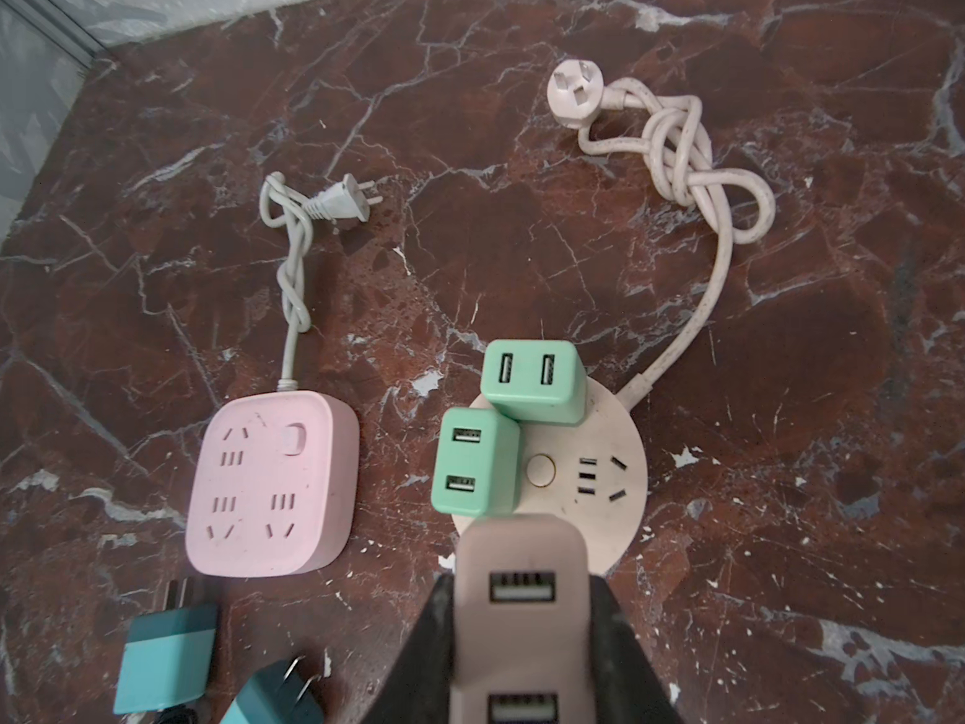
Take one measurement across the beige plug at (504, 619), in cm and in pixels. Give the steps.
Actual size ≈ 2.5 cm
Opposite edges: (453, 619), (589, 619)
Size in pixels = 589 - 453 = 136 px
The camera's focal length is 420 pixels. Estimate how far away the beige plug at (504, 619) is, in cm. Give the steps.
Depth = focal length × actual size / size in pixels = 420 × 2.5 / 136 = 7.7 cm
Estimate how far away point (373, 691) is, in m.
0.23
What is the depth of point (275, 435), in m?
0.25
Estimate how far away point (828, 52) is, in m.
0.26
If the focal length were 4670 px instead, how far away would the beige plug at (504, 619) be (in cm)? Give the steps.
Depth = focal length × actual size / size in pixels = 4670 × 2.5 / 136 = 85.8 cm
